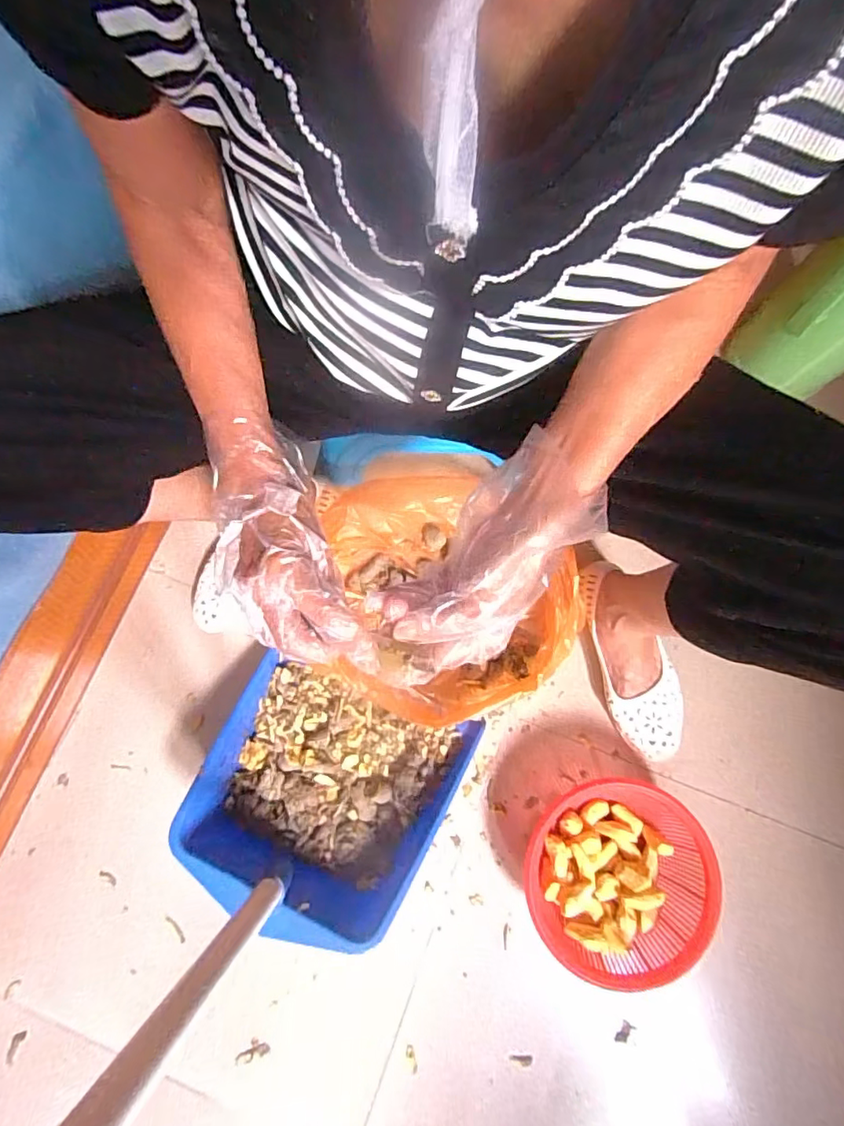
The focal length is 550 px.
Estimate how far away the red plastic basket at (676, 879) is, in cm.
58.2
